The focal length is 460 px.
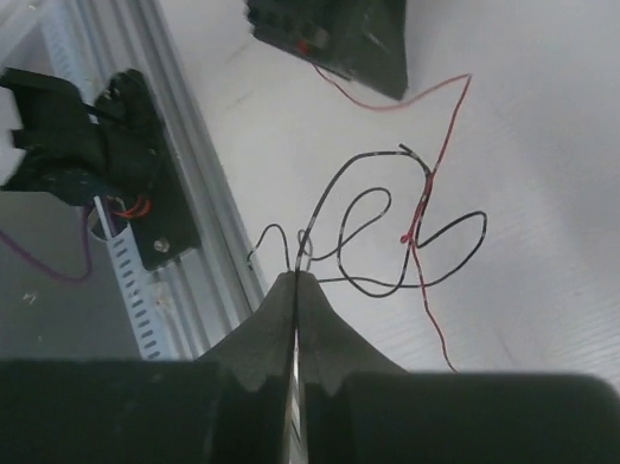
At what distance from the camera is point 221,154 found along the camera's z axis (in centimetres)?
40.9

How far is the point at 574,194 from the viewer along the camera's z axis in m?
0.288

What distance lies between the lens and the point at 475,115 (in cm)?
31.4

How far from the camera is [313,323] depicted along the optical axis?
0.324ft

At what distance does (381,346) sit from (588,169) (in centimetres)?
18.1

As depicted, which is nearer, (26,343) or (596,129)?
(596,129)

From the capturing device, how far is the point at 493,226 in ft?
1.011

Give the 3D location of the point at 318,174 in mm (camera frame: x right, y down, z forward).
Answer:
(7, -46, 365)

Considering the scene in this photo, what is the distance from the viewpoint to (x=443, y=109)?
1.059 feet

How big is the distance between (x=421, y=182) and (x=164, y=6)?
30.8cm

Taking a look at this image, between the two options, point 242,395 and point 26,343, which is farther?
point 26,343

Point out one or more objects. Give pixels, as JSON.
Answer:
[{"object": "black strand", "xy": [382, 194]}]

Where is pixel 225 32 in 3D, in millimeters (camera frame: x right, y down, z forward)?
(-75, -179, 406)

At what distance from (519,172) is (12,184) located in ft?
1.138

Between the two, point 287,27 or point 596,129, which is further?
point 596,129

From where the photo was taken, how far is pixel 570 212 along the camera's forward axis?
11.37 inches

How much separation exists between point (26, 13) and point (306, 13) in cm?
49.4

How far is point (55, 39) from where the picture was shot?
525 mm
